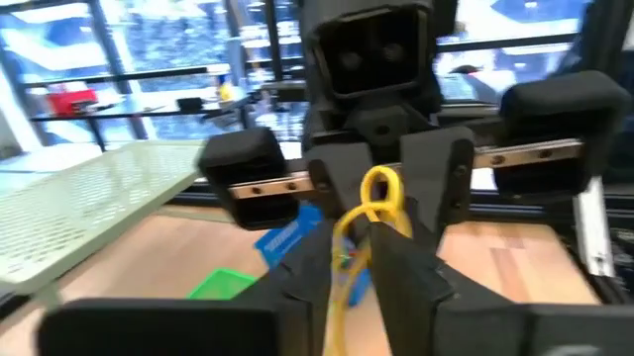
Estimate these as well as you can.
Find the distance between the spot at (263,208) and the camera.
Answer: about 18.3 centimetres
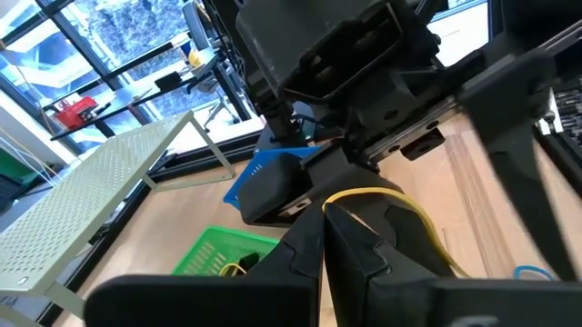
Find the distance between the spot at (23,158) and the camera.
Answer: about 357.4 centimetres
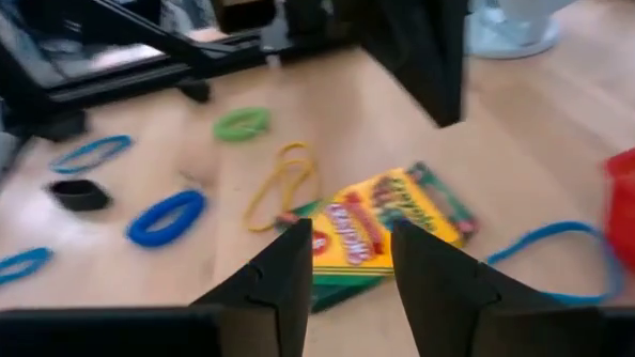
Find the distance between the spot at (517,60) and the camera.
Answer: about 33.9 centimetres
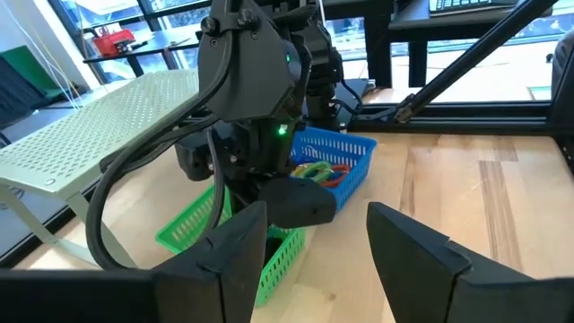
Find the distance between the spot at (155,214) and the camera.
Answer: about 47.0 centimetres
